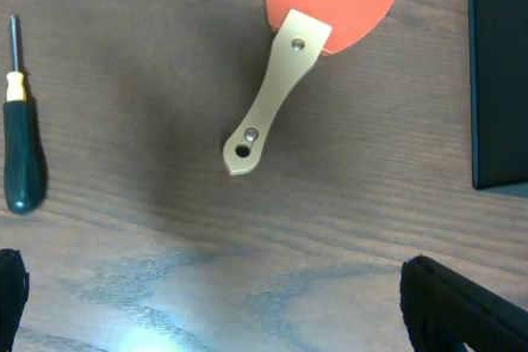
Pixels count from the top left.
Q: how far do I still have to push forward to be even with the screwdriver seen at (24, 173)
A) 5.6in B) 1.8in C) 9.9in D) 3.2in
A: A) 5.6in
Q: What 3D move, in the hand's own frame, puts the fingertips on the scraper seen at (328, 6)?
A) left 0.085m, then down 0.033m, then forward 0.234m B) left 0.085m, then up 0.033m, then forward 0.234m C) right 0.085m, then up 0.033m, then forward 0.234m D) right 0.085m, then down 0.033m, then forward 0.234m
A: C) right 0.085m, then up 0.033m, then forward 0.234m
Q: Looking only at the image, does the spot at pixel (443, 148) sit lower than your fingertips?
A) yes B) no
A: B) no
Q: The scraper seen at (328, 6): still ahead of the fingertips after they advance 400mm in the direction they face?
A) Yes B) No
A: B) No
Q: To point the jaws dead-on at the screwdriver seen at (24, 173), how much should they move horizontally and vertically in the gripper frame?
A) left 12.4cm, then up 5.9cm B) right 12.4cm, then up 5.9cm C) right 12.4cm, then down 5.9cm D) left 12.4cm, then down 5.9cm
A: D) left 12.4cm, then down 5.9cm
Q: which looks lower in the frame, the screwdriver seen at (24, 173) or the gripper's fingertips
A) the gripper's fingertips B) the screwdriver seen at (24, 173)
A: A) the gripper's fingertips
